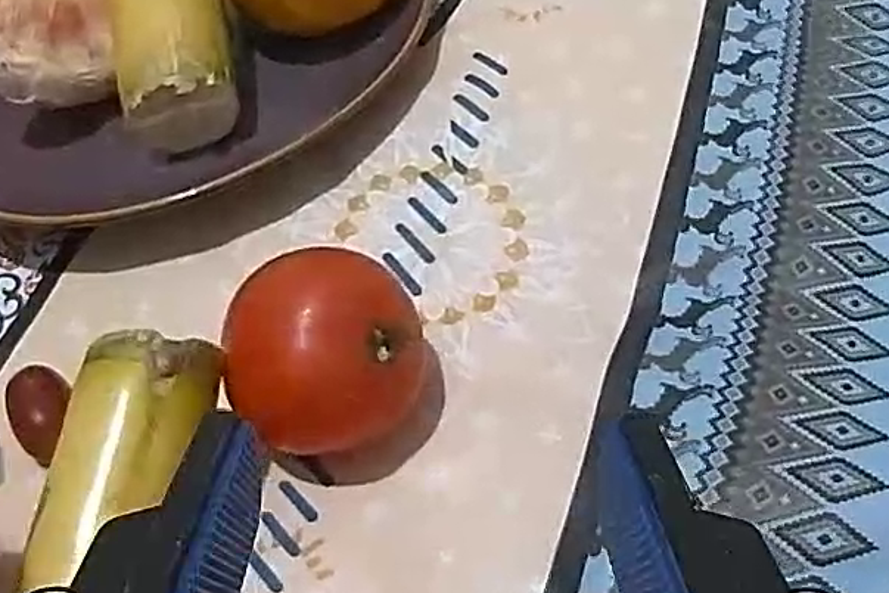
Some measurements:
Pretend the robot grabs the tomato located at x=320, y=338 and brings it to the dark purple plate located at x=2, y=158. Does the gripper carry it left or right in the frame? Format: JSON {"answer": "left"}
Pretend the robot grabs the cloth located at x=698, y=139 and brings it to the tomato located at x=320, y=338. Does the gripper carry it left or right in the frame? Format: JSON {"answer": "left"}
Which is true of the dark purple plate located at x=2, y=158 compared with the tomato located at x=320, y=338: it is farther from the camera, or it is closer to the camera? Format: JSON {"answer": "farther"}
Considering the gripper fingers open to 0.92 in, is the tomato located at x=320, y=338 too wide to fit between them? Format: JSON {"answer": true}
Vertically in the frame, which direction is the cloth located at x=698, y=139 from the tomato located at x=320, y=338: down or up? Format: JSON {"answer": "up"}
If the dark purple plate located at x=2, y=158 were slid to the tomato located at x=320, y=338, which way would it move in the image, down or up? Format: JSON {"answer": "down"}
